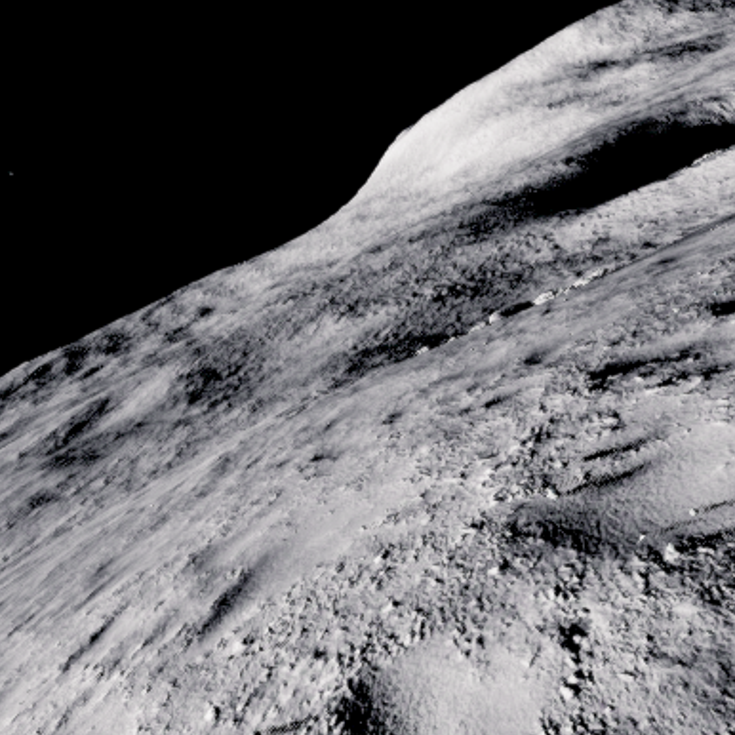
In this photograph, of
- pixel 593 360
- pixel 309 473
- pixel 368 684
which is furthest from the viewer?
pixel 309 473

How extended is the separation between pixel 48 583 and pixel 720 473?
11423 mm

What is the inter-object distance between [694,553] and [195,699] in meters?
2.28

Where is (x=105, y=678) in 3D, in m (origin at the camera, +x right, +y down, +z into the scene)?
(-1.75, 2.09, 4.03)

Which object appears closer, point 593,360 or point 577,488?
point 577,488

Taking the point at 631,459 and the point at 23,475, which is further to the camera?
the point at 23,475

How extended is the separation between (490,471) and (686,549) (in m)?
1.82

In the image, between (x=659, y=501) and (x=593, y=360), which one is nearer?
(x=659, y=501)

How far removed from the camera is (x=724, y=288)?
521 cm

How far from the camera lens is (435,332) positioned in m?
40.6

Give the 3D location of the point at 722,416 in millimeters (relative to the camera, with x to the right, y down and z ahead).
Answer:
(1554, 218, 2659)

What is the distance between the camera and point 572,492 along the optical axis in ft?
8.98

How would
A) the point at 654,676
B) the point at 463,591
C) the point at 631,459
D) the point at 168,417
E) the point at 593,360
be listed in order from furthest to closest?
the point at 168,417 → the point at 593,360 → the point at 631,459 → the point at 463,591 → the point at 654,676

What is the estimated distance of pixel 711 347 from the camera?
3732mm

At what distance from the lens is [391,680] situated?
2.07 metres

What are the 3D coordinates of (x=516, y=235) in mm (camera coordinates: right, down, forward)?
(16577, -14540, 67945)

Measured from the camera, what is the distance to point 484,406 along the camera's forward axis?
5.60 meters

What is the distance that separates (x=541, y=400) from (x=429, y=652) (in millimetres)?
2869

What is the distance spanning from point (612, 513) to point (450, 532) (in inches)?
36.7

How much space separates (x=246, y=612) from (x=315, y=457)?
4124 mm

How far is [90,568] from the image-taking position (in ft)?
31.6

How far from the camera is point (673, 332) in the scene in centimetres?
458

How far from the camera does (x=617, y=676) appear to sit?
153 centimetres
